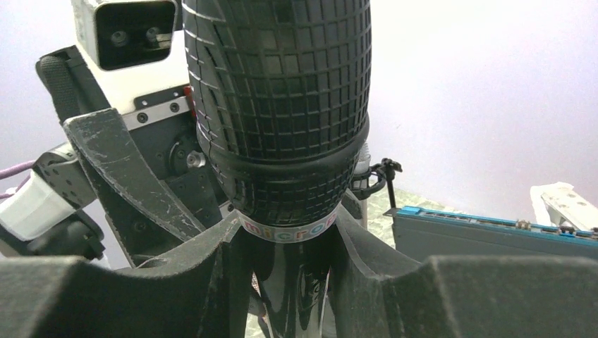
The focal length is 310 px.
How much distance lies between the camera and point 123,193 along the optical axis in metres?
0.14

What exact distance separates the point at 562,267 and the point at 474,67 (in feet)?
2.29

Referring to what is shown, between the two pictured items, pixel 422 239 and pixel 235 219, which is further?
pixel 422 239

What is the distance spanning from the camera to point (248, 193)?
0.274 ft

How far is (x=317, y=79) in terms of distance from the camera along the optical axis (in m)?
0.07

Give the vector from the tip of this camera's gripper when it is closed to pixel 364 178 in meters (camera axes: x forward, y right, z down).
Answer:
(0.316, 0.098, -0.002)

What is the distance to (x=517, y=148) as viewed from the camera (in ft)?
2.04

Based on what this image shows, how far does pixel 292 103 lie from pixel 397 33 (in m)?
0.75

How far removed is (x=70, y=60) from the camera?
195 millimetres

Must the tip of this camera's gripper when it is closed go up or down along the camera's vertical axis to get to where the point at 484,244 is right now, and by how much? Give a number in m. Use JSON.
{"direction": "down", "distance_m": 0.076}

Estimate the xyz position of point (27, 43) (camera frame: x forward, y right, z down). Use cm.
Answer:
(61.7, -56.5, -25.3)

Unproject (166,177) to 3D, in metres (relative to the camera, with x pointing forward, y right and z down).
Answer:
(0.186, -0.084, 0.006)

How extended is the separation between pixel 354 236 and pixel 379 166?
1.425 feet

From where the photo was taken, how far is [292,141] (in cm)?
7.2

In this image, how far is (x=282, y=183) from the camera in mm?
78

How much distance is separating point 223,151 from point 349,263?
4.3 cm

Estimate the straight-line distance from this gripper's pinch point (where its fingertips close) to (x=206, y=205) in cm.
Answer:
7.6

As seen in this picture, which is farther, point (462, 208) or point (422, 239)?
point (462, 208)

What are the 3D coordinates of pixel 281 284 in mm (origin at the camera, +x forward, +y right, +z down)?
(113, -9, 43)

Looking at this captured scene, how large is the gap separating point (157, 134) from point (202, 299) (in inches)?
5.53

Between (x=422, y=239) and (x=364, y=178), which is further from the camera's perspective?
(x=364, y=178)

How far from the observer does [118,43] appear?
16.1cm

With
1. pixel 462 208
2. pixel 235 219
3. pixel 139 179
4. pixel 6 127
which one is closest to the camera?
pixel 235 219

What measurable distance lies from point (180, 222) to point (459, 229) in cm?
35.6

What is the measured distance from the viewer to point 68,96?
0.20m

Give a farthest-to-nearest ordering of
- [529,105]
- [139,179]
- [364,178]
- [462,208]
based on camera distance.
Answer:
[462,208] > [529,105] > [364,178] > [139,179]

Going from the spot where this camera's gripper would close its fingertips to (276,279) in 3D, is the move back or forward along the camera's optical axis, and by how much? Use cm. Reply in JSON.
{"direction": "back", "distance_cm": 3.7}
